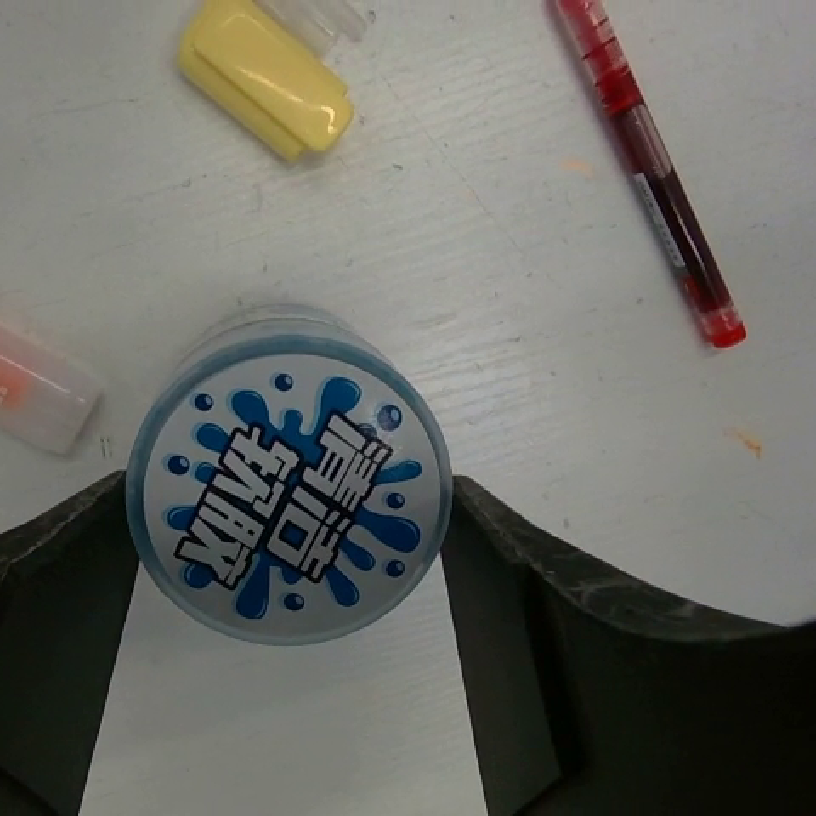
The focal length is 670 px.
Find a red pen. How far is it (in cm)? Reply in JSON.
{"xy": [663, 196], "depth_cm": 18.3}
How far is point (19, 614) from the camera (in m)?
0.088
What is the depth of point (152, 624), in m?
0.210
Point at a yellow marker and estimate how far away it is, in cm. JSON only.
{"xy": [237, 51], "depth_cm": 15.8}
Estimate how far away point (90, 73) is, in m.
0.171
